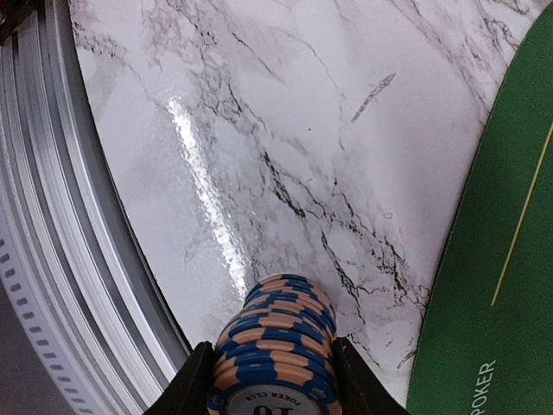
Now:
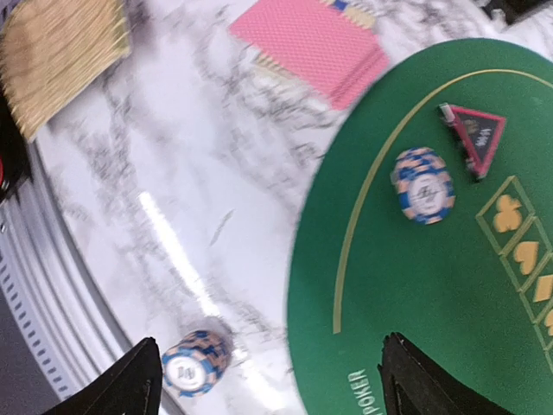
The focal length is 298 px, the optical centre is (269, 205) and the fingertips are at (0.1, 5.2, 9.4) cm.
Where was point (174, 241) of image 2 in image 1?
[281, 104]
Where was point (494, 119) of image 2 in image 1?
out of view
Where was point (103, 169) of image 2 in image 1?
out of view
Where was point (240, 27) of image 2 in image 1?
out of view
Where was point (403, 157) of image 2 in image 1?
out of view
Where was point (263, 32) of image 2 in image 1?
out of view
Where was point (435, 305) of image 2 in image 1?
out of view
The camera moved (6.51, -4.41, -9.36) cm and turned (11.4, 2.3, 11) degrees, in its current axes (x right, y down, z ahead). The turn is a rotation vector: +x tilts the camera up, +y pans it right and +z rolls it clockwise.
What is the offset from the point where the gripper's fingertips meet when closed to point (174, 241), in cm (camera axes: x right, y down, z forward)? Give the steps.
In image 1: (281, 104)
Lens distortion: small
Without the rotation = (281, 104) rotated by (-11.4, -2.3, -11) degrees = (256, 167)
Parallax in x = 256 − 174 = 82 px
Pixels from centre = 256 − 269 = -13 px
Depth = (focal length × move right − pixels from centre × move ahead) / parallax = (298 × 6.51 − (-13) × (-9.36)) / 82 = (1939.98 − 121.68) / 82 = 1818.3 / 82 = 22.2 cm
Right of the camera ≈ -7.3 cm
Down from the camera ≈ 2.8 cm
Offset = (right, down, depth) − fingertips = (-7.3, 2.8, 22.2) − (0.1, 5.2, 9.4) = (-7.4, -2.4, 12.8) cm
Is that point where the fingertips would close? no
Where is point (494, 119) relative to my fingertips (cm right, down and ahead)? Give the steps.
In image 1: out of view, so can't triangulate
Depth ≈ 19.2 cm
Right of the camera ≈ 18.7 cm
Down from the camera ≈ -7.1 cm
Offset = (right, down, depth) − fingertips = (18.7, -7.1, 19.2) − (0.1, 5.2, 9.4) = (18.6, -12.3, 9.8) cm
Is that point where the fingertips would close? no
